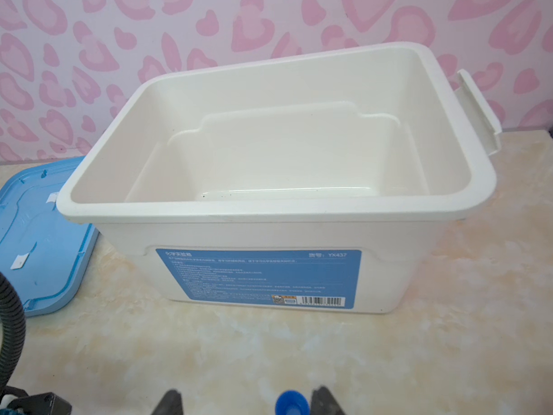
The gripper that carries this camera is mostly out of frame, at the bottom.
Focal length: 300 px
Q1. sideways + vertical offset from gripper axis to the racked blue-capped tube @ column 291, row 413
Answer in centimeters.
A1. It's 2.4cm to the right and 4.5cm down.

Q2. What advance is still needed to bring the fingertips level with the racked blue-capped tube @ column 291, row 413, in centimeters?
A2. About 2.8cm, forward only.

